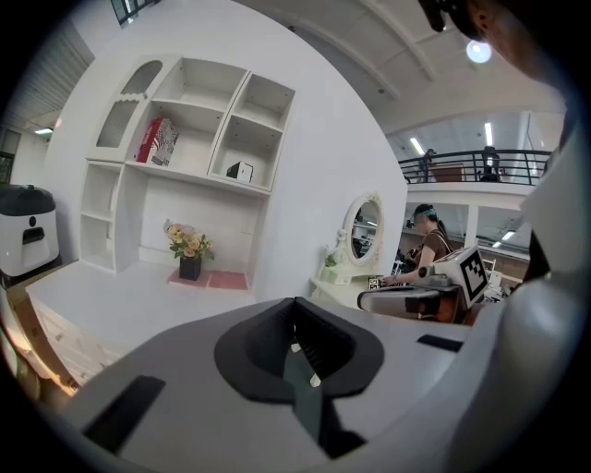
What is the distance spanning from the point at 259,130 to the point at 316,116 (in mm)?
616

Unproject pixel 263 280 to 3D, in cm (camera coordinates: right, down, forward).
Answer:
(-21.0, 33.1, 94.2)

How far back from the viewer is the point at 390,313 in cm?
13.0

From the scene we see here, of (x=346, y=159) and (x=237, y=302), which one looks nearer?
(x=237, y=302)

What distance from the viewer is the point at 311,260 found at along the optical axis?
1093 millimetres

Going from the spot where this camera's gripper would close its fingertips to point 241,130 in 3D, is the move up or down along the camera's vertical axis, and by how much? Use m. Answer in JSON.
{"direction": "up", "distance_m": 0.602}

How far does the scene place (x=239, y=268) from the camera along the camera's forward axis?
0.856m

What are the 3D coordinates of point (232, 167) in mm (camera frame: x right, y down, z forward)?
(-305, -329, 625)

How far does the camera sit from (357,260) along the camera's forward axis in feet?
4.182

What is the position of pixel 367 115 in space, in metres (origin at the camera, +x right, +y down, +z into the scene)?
(0.821, -1.307, 1.148)

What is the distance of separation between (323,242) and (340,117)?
3.708 feet

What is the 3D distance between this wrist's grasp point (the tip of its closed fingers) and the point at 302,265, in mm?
976

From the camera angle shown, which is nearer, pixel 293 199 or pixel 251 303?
pixel 251 303

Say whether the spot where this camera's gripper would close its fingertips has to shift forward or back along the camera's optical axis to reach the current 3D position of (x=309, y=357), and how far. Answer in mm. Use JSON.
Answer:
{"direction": "back", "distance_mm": 29}

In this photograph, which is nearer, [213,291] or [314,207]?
[213,291]

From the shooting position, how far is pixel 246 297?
2.022 feet

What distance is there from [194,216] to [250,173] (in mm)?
427

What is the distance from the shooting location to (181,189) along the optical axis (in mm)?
656

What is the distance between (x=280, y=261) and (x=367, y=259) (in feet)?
3.034

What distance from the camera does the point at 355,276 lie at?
1.110 meters

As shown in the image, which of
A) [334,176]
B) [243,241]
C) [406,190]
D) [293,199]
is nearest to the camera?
[243,241]

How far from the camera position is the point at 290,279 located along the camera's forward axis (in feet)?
3.400

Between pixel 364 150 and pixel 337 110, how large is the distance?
456 millimetres

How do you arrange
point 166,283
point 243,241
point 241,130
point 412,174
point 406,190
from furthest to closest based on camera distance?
point 412,174 → point 406,190 → point 243,241 → point 241,130 → point 166,283

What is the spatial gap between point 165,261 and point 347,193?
142.8cm

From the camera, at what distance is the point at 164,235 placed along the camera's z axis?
2.108 feet

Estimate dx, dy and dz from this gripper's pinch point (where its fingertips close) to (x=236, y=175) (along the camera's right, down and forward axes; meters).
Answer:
(-0.263, -0.317, 0.467)
